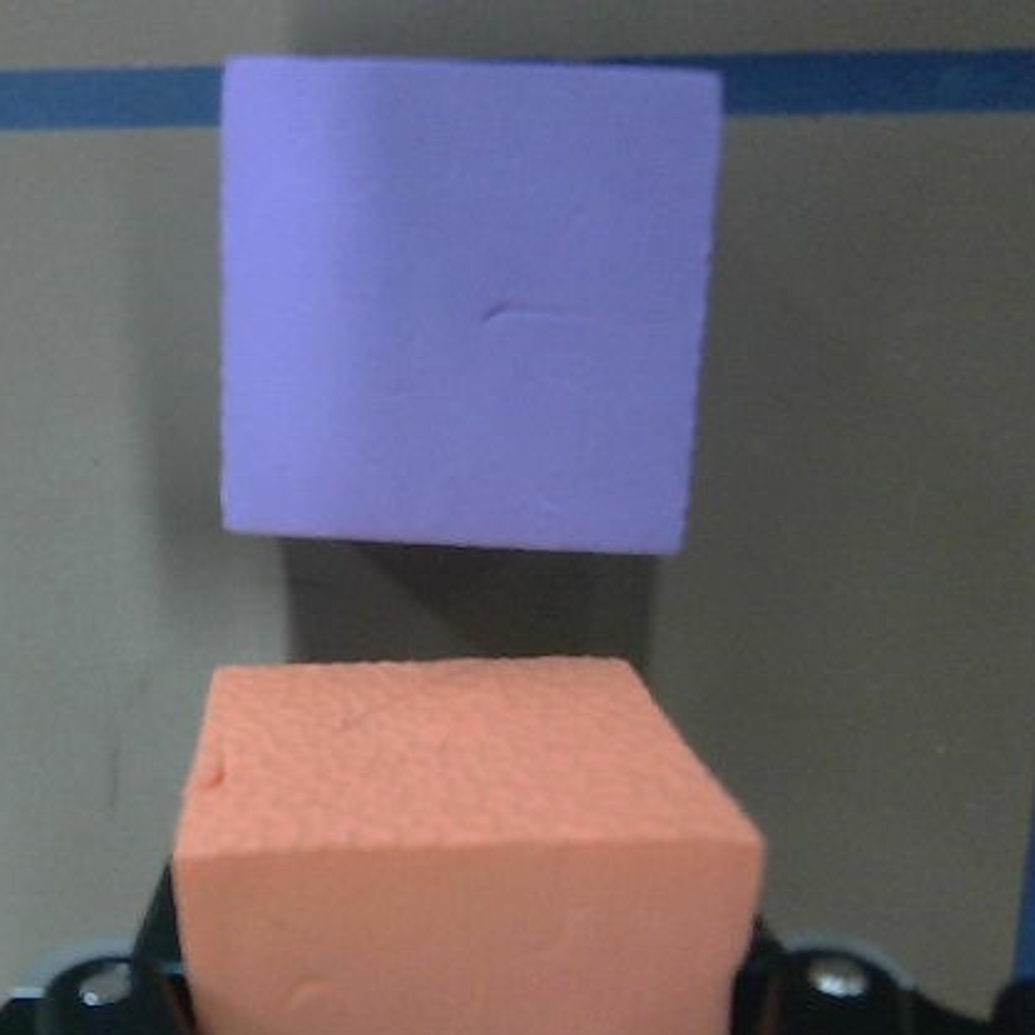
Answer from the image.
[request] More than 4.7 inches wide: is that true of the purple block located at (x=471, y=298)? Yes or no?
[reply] No
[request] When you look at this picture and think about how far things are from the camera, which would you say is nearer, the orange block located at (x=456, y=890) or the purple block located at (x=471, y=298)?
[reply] orange block
